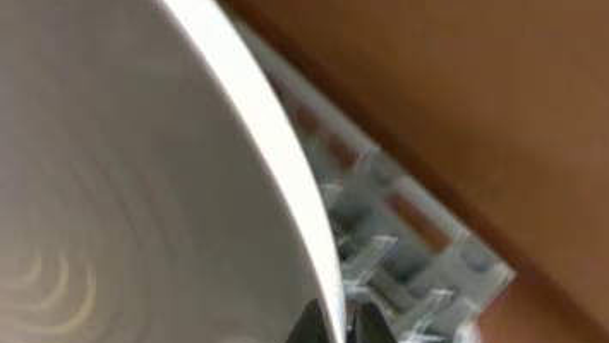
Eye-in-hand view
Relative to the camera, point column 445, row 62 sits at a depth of 21.2 inches.
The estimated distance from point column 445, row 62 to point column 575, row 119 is 5.3 inches.
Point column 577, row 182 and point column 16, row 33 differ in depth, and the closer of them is point column 16, row 33.
